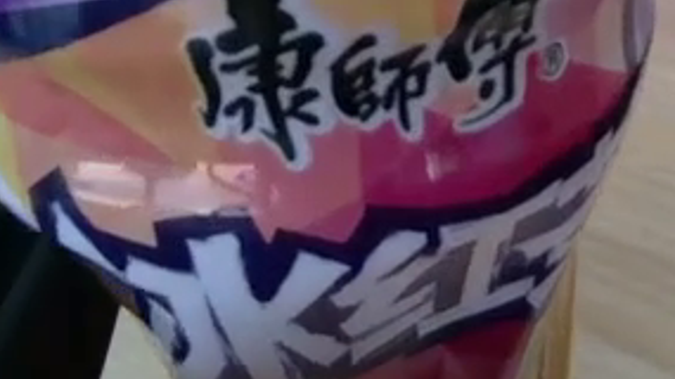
Operator: How far into the scene is pixel (20, 370), counting from the camera? Report lengths in inches. Digits only.
Robot: 3.1
Operator: Range to pixel (652, 361)? Report lengths in inches. Digits only.
Robot: 6.9
Operator: I want to know how far pixel (148, 363) is from pixel (20, 370). Report lengths in inches. Digits only.
Robot: 4.9
